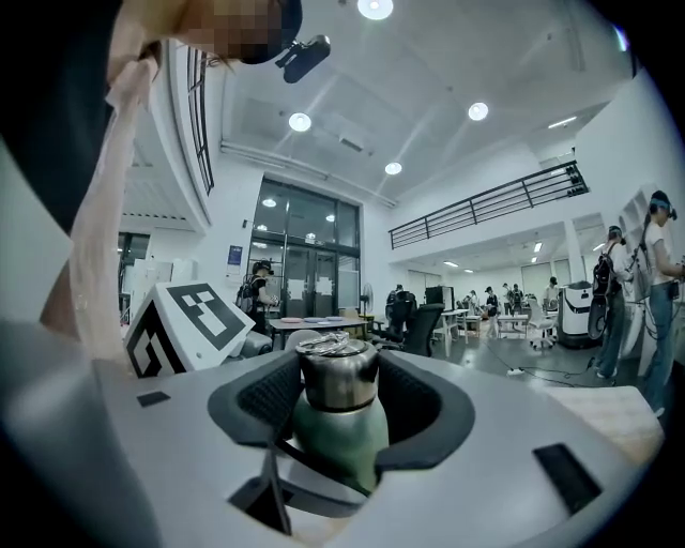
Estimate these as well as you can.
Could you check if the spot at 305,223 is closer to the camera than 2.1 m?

No

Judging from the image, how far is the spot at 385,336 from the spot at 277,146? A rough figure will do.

Approx. 5.4 m

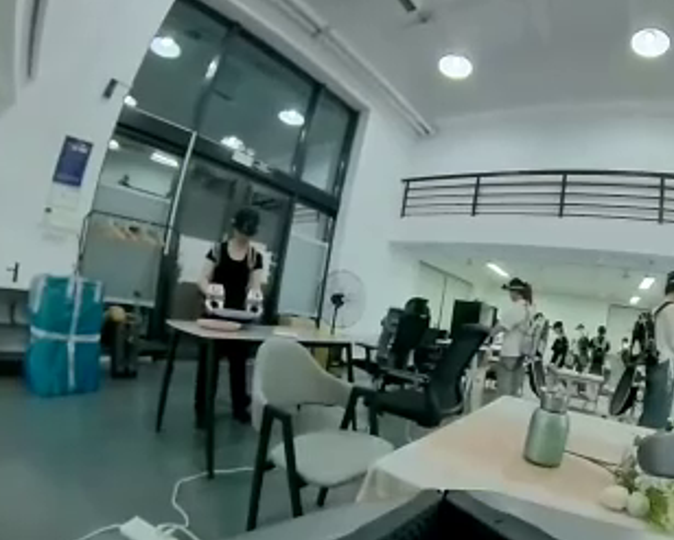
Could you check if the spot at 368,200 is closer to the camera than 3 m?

No

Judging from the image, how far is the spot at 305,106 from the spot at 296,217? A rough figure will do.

Approx. 1.8 m

